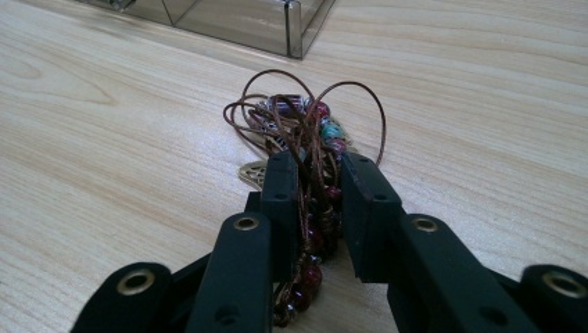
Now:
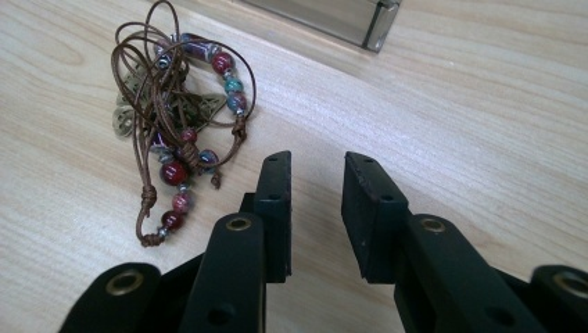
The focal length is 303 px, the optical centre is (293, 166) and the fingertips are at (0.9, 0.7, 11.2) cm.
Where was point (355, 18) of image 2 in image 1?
[278, 35]
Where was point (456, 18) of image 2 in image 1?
[371, 35]
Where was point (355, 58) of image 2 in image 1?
[281, 65]
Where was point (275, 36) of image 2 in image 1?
[212, 53]
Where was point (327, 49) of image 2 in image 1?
[257, 59]
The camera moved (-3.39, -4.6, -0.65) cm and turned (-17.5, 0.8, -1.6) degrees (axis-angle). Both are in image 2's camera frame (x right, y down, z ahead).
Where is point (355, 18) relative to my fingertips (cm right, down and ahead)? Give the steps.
Match in image 1: (278, 35)
Lens distortion: small
Corrected for the turn = (278, 35) rotated by (17.5, -0.8, 1.6) degrees = (276, -97)
Disparity in y = -97 − 18 = -115 px
Pixels from centre = -97 − 166 = -263 px
Depth = (focal length × move down − pixels from centre × move ahead) / disparity = (303 × (-4.6) − (-263) × (-0.65)) / (-115) = (-1393.8 − 170.95) / (-115) = -1564.75 / (-115) = 13.6 cm
Right of the camera = (x − centre x) × depth / focal length = (355 − 293) × 13.6 / 303 = 2.8 cm
Down from the camera = (y − centre y) × depth / focal length = (18 − 166) × 13.6 / 303 = -6.6 cm
From the fingertips = (right, down, depth) − fingertips = (2.8, -6.6, 13.6) − (0.9, 0.7, 11.2) = (1.9, -7.3, 2.4) cm
Between the fingers? no
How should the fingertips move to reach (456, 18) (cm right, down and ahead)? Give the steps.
Match in image 1: (371, 35)
Lens distortion: small
Corrected for the turn = (371, 35) rotated by (17.5, -0.8, 1.6) degrees = (388, -92)
Disparity in y = -92 − 18 = -110 px
Pixels from centre = -92 − 166 = -258 px
Depth = (focal length × move down − pixels from centre × move ahead) / disparity = (303 × (-4.6) − (-258) × (-0.65)) / (-110) = (-1393.8 − 167.7) / (-110) = -1561.5 / (-110) = 14.2 cm
Right of the camera ≈ 7.8 cm
Down from the camera ≈ -7.0 cm
From the fingertips = (right, down, depth) − fingertips = (7.8, -7.0, 14.2) − (0.9, 0.7, 11.2) = (6.9, -7.7, 3.0) cm
Between the fingers? no
